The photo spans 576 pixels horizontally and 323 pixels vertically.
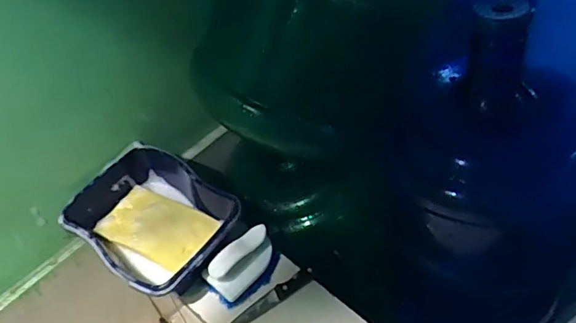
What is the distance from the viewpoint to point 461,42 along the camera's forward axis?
49.5 centimetres

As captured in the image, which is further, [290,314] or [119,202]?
[119,202]

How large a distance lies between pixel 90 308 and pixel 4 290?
240 millimetres

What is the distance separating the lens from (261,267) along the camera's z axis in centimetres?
62.4

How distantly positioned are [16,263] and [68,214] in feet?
0.302

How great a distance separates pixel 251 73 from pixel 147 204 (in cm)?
24.7

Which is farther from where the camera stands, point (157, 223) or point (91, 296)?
point (91, 296)

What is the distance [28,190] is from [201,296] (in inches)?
10.20

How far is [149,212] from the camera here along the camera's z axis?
66.3cm

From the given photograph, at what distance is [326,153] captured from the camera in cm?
72.3

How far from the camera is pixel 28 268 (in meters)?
0.656

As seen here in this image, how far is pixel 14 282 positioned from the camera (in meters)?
0.647

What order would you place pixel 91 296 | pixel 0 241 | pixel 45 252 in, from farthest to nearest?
pixel 91 296 > pixel 45 252 > pixel 0 241

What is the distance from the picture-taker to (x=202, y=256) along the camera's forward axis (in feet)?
1.900

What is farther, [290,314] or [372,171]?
[372,171]

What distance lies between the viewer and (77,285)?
821 millimetres

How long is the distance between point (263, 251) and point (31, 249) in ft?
1.017

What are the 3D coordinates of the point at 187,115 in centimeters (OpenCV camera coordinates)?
(-16.6, -7.7, 78.7)

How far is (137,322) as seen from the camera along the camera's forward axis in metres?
0.944

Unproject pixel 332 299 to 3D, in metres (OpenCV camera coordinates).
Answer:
(0.057, 0.180, 0.619)

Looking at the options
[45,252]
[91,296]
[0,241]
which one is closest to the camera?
[0,241]

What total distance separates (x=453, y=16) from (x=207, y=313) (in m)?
0.453

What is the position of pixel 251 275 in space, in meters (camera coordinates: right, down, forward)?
(-0.047, 0.148, 0.617)
